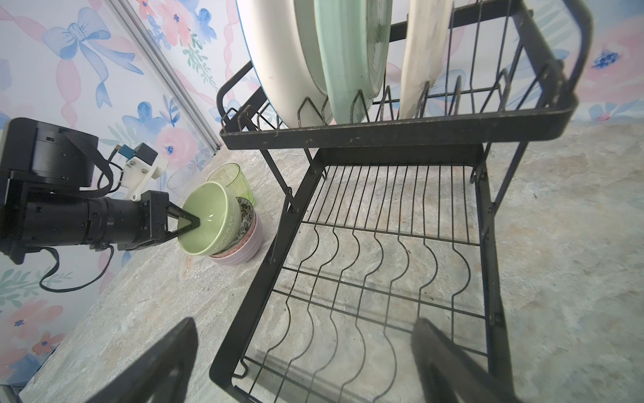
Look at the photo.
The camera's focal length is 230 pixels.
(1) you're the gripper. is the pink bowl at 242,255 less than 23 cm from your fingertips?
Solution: nope
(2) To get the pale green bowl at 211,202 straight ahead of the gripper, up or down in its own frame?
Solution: down
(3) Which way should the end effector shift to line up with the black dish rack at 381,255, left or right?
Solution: right
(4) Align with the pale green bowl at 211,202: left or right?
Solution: left
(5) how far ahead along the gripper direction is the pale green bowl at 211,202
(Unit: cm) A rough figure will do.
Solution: 31
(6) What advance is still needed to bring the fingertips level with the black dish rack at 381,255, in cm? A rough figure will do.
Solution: 20
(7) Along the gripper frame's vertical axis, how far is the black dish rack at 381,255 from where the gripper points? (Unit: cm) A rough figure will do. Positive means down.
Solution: 13
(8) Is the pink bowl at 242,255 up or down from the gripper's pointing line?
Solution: down
